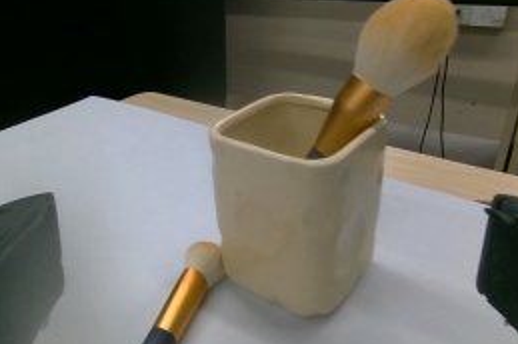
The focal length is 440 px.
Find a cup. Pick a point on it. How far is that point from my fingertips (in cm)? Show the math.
Where the fingertips would meet: at (263, 204), depth ≈ 11.2 cm
Cup: at (297, 205), depth ≈ 21.4 cm
Ahead = object depth − fingertip depth = 21.4 − 11.2 = 10.2 cm
Right of the fingertips ≈ 2.4 cm
Down from the fingertips ≈ 0.6 cm
Distance = √(ahead² + right² + down²) = √(10.2² + 2.4² + 0.6²) = 10.5 cm
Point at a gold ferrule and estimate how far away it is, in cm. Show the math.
Position in the image: (187, 295)
Edges: (167, 331), (199, 275)
Apparent size = √((199 − 167)² + (331 − 275)²) = 64 px
Real size ≈ 4.0 cm
Depth = focal length × real size / apparent size = 440 × 4.0 / 64 = 27.5 cm
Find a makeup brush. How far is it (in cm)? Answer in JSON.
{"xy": [409, 35], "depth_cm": 20.4}
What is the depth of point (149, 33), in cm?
141.3
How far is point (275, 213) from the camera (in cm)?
22.5
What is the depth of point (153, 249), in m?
0.329
